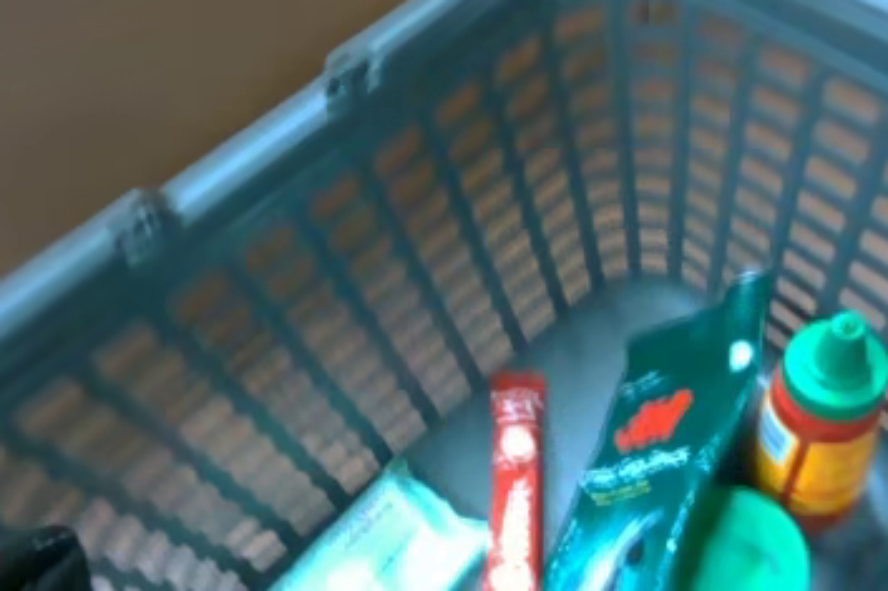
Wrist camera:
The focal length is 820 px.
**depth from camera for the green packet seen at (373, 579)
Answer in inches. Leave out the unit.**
17.7

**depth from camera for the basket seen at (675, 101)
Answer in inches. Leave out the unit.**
16.3

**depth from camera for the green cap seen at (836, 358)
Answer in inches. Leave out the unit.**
12.8

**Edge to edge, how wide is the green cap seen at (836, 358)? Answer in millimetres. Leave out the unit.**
41

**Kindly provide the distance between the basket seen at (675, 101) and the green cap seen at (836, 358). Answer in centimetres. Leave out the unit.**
15.8

